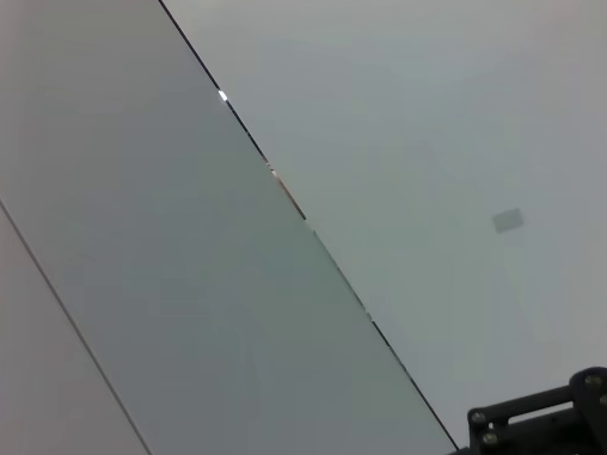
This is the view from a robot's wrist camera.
**Question:** Along the viewing direction, how far away is point (568, 1)?
**Answer:** 76.1 cm, roughly.

**Question:** Which one is closer up, point (183, 346) or point (312, 278)?
**Answer:** Closer: point (183, 346)

**Question:** Checking: how far is point (12, 100) from my camera right now?
**Answer:** Approximately 61.9 cm.

